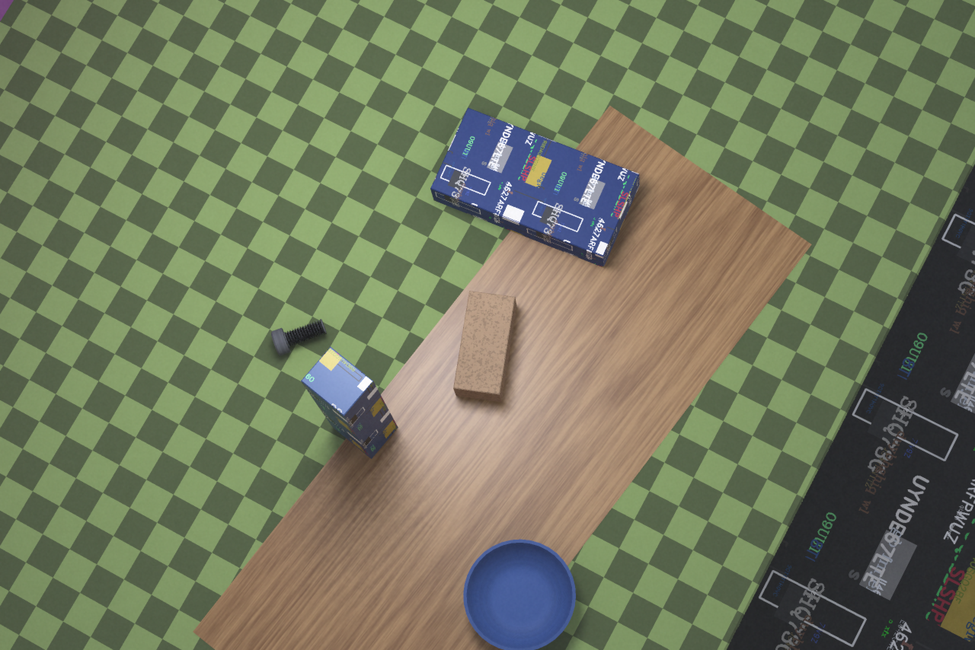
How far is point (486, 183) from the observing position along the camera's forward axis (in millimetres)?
1913

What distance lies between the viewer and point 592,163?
1.911m

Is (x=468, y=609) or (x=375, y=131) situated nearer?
(x=468, y=609)

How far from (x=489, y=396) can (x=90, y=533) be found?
15.73 inches

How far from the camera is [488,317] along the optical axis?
188.3 cm

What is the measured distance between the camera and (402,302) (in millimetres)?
1928

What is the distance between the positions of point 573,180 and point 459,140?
0.117 metres

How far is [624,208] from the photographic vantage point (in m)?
1.904

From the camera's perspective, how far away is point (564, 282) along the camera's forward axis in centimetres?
192.1

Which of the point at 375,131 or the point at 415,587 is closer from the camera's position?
the point at 415,587

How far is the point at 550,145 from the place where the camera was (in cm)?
191.9

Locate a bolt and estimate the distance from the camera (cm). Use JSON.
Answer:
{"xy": [295, 336], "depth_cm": 190.7}

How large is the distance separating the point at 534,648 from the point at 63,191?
652 millimetres

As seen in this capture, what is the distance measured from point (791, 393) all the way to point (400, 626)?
42.5cm

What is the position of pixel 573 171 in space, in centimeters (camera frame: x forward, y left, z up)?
(191.0, -8.2, 14.7)

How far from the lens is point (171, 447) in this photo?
1.906 m

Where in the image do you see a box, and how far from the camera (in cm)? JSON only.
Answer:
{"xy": [485, 346], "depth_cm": 187.6}

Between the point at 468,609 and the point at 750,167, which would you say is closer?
the point at 468,609

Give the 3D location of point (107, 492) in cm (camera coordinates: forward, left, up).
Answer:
(189.9, 36.1, -16.0)
